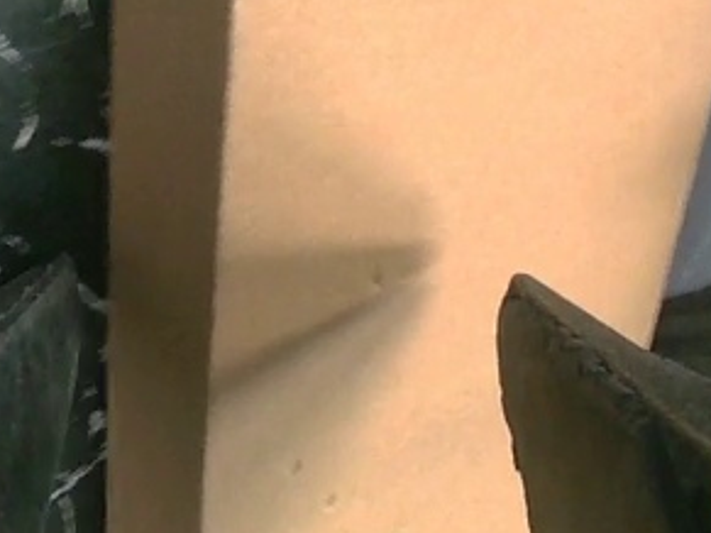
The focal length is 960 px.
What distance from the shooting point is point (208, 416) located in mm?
137

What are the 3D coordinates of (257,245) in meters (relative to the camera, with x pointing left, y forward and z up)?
(0.013, 0.130, 0.003)

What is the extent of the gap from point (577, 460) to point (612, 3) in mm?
89

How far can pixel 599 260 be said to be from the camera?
200mm

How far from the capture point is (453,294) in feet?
0.549

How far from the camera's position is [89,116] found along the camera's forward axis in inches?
5.51

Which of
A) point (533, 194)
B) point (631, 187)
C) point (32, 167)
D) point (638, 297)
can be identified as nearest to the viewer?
point (32, 167)

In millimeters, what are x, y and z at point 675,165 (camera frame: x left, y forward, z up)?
(-68, 207, 22)

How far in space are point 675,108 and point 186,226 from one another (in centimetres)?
11.5

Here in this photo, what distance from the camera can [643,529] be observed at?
9.1cm

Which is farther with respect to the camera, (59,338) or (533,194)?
(533,194)

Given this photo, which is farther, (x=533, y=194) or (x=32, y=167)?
(x=533, y=194)

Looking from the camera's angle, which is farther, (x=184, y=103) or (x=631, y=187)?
(x=631, y=187)

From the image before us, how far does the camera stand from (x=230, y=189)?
0.122 m

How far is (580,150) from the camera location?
17.8 centimetres

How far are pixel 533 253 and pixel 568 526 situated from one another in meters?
0.073

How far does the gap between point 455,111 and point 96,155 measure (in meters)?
0.056

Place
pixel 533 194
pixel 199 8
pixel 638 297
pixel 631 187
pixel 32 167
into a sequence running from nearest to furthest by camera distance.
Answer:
pixel 199 8 → pixel 32 167 → pixel 533 194 → pixel 631 187 → pixel 638 297

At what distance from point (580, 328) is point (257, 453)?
2.17 inches

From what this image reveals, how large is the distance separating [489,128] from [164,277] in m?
0.058

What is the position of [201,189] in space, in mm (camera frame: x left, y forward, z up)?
(20, 124, 10)

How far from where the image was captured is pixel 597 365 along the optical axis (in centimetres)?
10.6

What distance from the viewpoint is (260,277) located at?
5.22 inches
